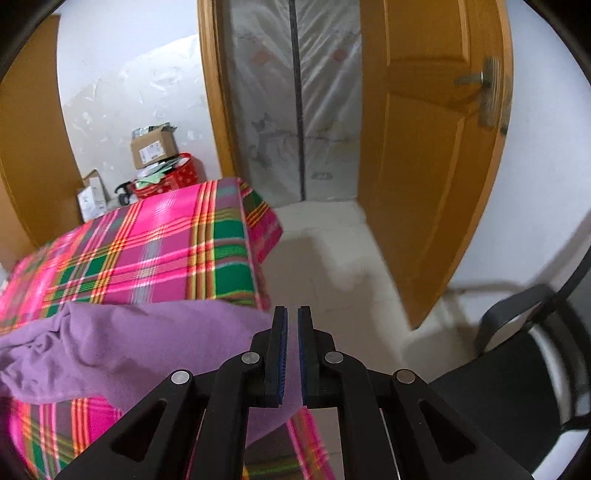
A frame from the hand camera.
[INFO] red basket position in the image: (x=174, y=177)
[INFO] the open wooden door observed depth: 24.8 inches
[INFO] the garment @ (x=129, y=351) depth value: 5.2 inches
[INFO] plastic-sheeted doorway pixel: (x=296, y=92)
